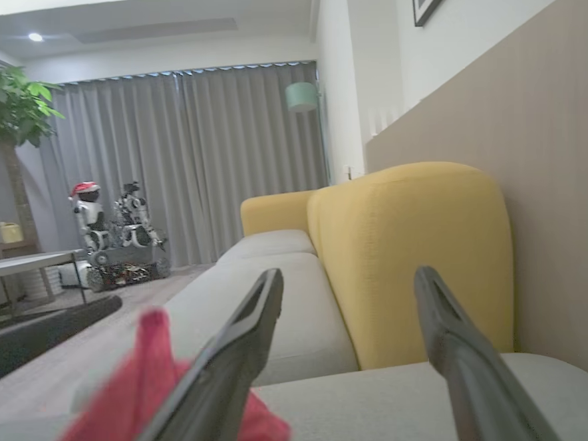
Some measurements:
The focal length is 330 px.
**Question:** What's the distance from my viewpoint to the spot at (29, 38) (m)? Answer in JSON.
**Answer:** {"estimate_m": 3.461}

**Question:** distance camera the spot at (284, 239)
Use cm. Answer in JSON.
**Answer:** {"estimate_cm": 239.3}

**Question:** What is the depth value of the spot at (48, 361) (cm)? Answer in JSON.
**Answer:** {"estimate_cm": 166.8}

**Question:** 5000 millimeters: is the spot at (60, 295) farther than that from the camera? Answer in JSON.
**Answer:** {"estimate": false}

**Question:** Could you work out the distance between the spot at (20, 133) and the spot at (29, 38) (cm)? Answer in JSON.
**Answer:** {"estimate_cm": 105.3}

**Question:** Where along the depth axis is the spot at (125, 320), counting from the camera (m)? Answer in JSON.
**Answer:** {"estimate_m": 2.151}

